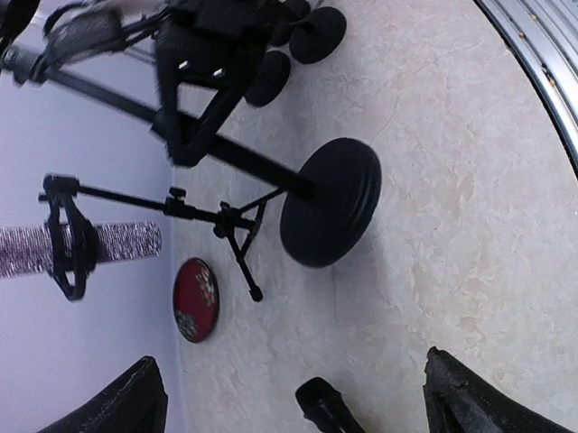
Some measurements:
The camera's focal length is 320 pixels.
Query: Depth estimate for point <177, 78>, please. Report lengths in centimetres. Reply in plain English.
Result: The camera is 16.2 cm from point <177, 78>.
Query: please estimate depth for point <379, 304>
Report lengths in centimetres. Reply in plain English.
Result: Roughly 33.0 cm.
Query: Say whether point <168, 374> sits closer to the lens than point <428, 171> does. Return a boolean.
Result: False
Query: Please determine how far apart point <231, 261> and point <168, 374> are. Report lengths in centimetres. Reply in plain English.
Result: Approximately 32.0 cm.
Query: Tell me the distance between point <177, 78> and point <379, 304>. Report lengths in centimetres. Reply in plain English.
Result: Somewhere around 29.0 cm.
